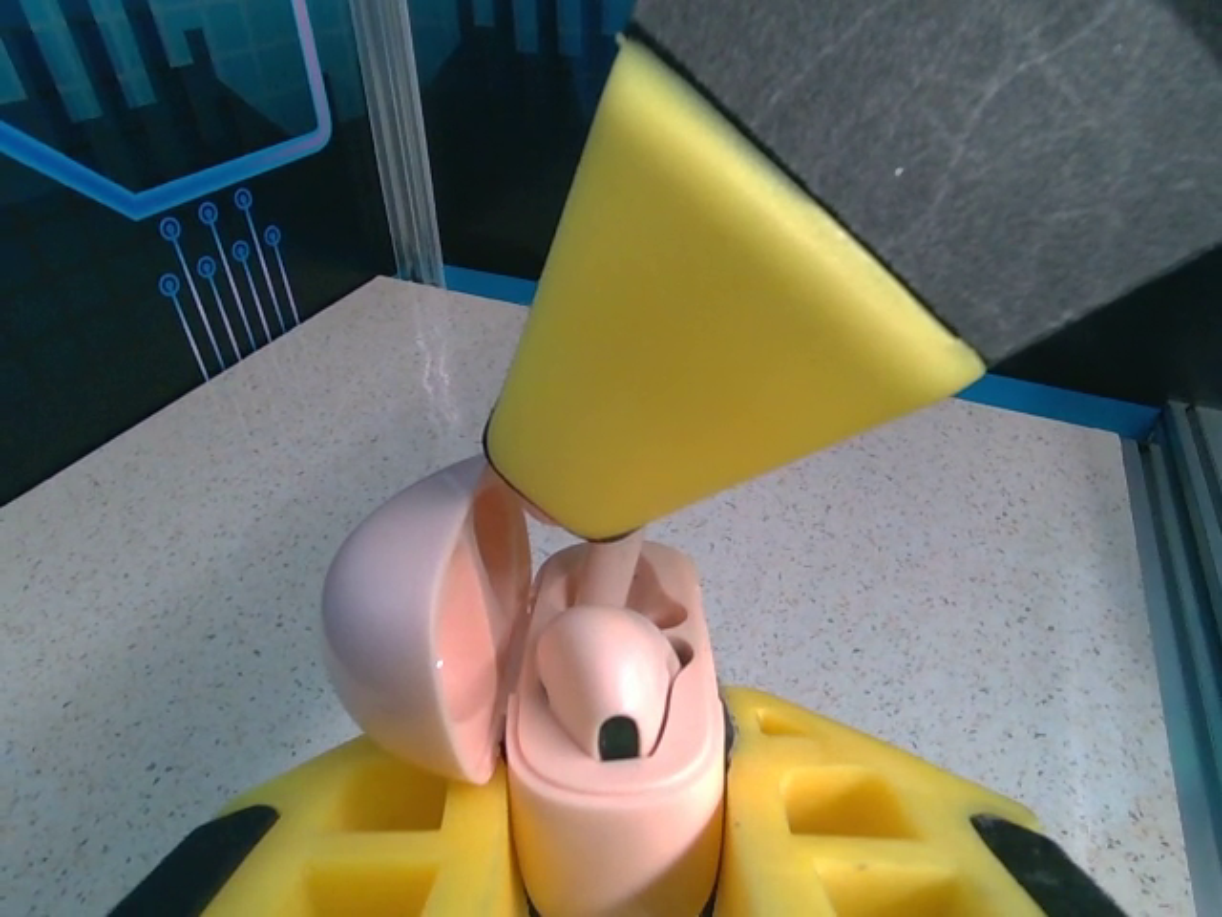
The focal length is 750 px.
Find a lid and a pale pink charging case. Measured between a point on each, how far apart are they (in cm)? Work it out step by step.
Lid: pixel (426, 593), depth ≈ 6.6 cm
Pale pink charging case: pixel (443, 648), depth ≈ 6.6 cm
Difference across the image ≈ 0.5 cm
Depth difference = 6.6 - 6.6 = 0.0 cm
Distance = √(difference across the image² + depth difference²) = √(0.5² + 0.0²) = 0.5 cm
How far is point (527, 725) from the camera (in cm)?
7.0
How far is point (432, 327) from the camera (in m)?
0.702
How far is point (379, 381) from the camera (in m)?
0.628
